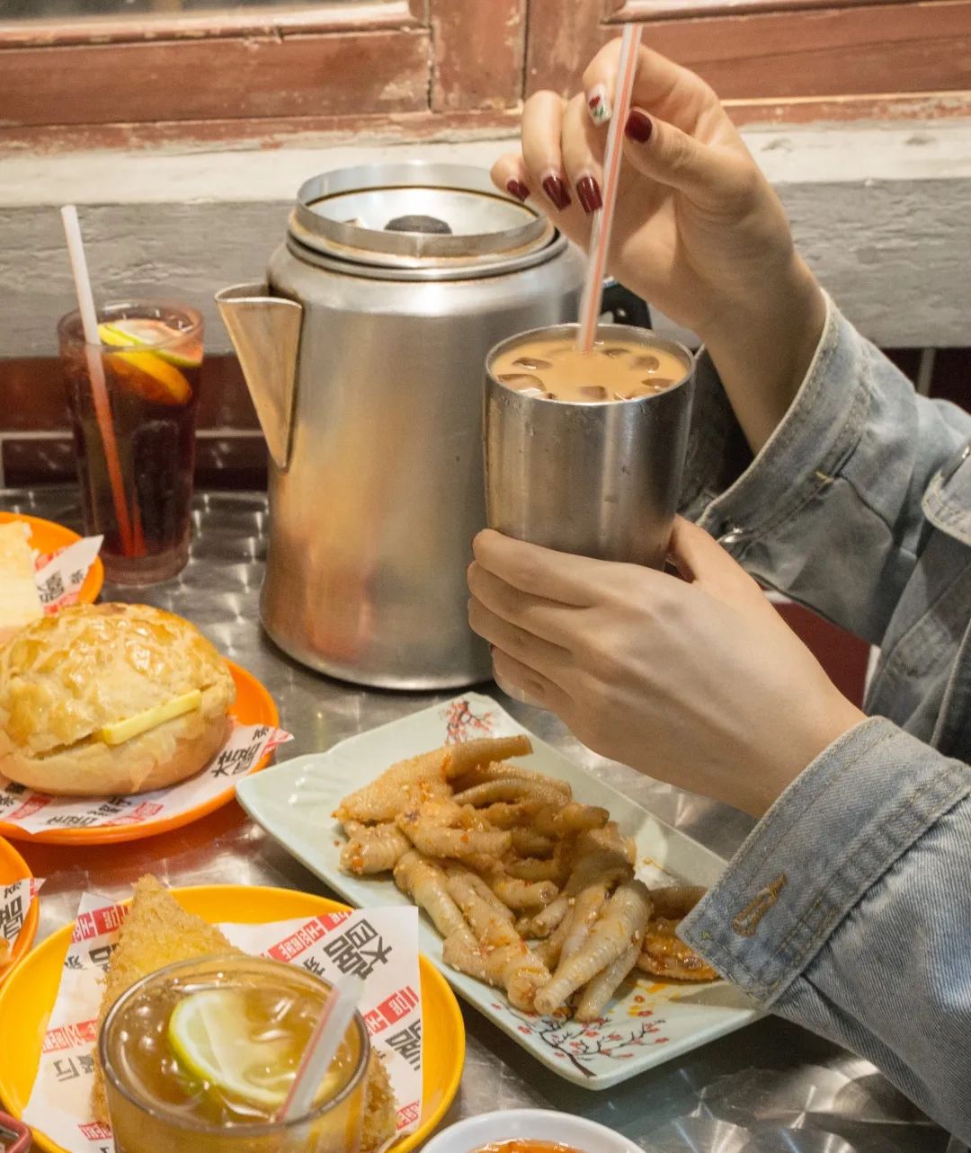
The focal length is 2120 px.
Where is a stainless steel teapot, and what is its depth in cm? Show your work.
Location: (387, 407)
Opposite edges: (354, 679), (419, 163)
Apparent size = sqrt((419 - 354)^2 + (679 - 163)^2) = 520 px
Physical size: about 22.0 cm
Depth = focal length * physical size / apparent size = 2120 * 22.0 / 520 = 89.7 cm
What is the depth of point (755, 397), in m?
0.92
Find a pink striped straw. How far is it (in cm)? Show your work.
Location: (609, 188)
Opposite edges: (583, 351), (635, 24)
Apparent size = sqrt((635 - 583)^2 + (351 - 24)^2) = 331 px
Physical size: about 11.8 cm
Depth = focal length * physical size / apparent size = 2120 * 11.8 / 331 = 75.6 cm
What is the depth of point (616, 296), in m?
0.94
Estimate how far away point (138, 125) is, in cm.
110.6
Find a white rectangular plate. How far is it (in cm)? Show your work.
Location: (656, 846)
Opposite edges: (315, 753), (721, 1034)
Apparent size = sqrt((721 - 315)^2 + (1034 - 753)^2) = 494 px
Physical size: about 19.2 cm
Depth = focal length * physical size / apparent size = 2120 * 19.2 / 494 = 82.4 cm
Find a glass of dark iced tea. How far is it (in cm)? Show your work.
Location: (136, 432)
Opposite edges: (134, 301), (141, 582)
Apparent size = sqrt((141 - 134)^2 + (582 - 301)^2) = 281 px
Physical size: about 13.2 cm
Depth = focal length * physical size / apparent size = 2120 * 13.2 / 281 = 99.6 cm
